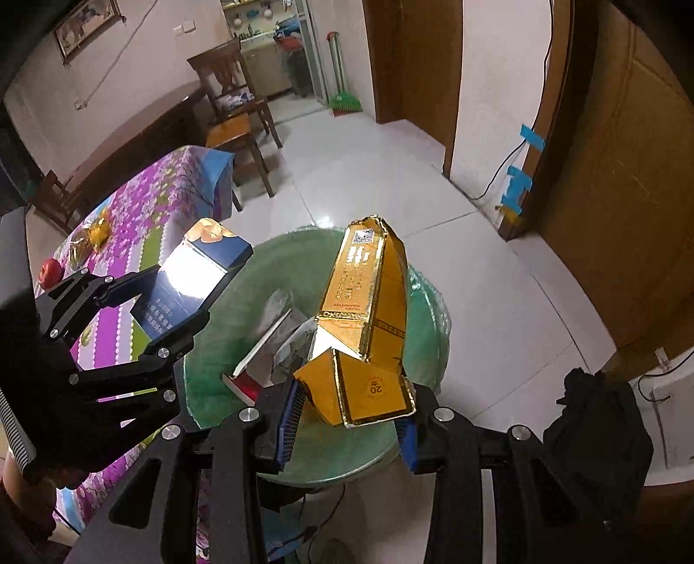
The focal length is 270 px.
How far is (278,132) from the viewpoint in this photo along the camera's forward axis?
1.938 meters

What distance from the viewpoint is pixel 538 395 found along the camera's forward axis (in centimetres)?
77.7

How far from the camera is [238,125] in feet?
3.807

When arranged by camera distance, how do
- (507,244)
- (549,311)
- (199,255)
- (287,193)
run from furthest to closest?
(287,193)
(507,244)
(549,311)
(199,255)

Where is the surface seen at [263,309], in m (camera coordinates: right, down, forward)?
(-0.106, 0.017, 0.332)

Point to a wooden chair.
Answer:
(234,113)

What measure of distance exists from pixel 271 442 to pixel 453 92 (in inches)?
56.00

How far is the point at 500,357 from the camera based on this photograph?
0.880 meters

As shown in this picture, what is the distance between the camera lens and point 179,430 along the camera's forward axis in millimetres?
62

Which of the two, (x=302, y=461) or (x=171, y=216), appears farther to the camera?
(x=171, y=216)

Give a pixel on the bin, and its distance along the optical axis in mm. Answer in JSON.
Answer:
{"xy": [243, 295], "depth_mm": 304}

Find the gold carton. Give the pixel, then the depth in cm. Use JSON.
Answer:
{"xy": [364, 303], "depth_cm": 10.8}

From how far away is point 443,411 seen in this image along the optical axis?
7.6 cm

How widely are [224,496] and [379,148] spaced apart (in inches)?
74.37

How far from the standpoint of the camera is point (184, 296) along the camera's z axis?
0.167m

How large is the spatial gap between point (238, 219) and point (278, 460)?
157.2 centimetres

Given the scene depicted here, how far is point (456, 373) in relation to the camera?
34.94 inches

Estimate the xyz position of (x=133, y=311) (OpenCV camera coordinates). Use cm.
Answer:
(-16.7, 1.2, 16.0)

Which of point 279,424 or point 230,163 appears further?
point 230,163

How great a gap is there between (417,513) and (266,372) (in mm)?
814
